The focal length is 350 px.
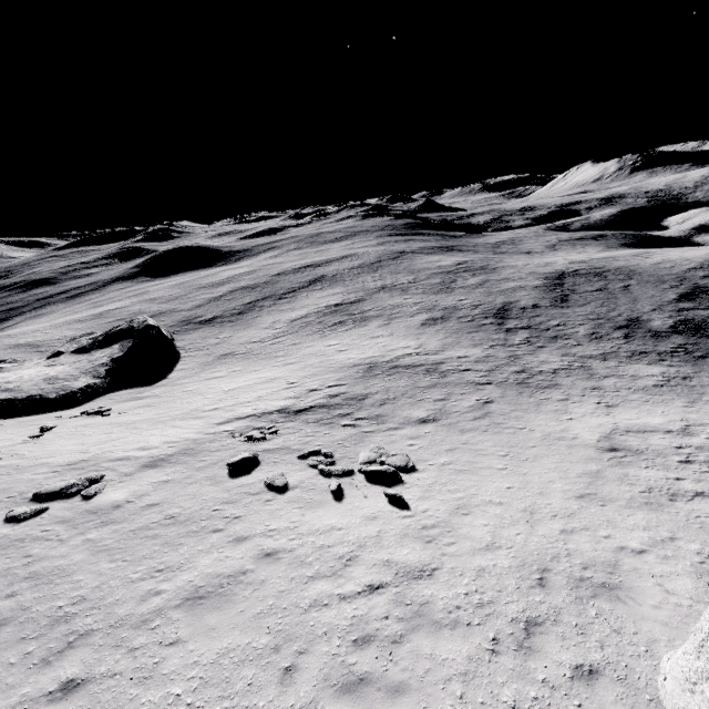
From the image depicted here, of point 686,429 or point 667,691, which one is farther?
point 686,429

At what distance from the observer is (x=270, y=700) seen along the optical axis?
6.05 meters

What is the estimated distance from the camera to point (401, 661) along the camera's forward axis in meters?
6.56

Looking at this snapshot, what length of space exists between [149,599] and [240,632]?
2.57 meters

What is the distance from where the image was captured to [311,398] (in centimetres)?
2266

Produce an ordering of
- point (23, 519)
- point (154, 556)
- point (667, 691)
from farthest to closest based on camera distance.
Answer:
point (23, 519) > point (154, 556) > point (667, 691)

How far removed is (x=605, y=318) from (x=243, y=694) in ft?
134

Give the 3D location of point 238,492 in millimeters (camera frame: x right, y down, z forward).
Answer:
(-4125, 4915, 12633)

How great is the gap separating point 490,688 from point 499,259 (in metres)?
74.6

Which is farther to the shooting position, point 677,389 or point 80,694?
point 677,389

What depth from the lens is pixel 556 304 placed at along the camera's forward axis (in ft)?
133

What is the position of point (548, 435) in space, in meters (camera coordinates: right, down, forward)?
(9.01, 3.78, 16.44)

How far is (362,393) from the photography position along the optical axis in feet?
74.1

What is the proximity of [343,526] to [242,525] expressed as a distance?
309 cm

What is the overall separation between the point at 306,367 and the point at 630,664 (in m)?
25.4

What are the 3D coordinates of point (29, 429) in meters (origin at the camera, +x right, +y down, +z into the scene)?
(-19.85, 4.56, 21.64)

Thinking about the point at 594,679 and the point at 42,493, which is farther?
the point at 42,493

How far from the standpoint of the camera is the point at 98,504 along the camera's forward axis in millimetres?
12203

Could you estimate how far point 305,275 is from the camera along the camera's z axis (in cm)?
7894

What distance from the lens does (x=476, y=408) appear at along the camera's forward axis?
19.7 m

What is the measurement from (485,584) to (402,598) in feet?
6.56

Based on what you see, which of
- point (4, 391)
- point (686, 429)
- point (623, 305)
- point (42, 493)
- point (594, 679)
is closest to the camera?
point (594, 679)

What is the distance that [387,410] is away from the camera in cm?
2012
